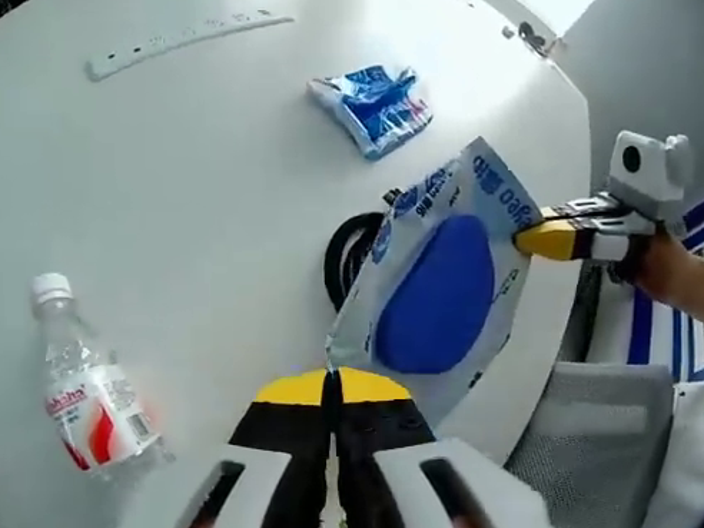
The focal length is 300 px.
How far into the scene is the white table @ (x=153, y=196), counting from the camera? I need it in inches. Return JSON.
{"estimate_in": 7.4}
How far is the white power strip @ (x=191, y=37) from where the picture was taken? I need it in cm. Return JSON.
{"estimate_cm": 25.0}
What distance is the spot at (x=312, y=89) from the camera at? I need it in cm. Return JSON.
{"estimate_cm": 27.0}
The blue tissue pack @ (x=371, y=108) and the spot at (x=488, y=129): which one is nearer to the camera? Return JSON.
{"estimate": "blue tissue pack @ (x=371, y=108)"}
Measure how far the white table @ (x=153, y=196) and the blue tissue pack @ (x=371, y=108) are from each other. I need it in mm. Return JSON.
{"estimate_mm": 218}
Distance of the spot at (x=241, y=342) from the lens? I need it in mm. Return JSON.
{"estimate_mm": 183}
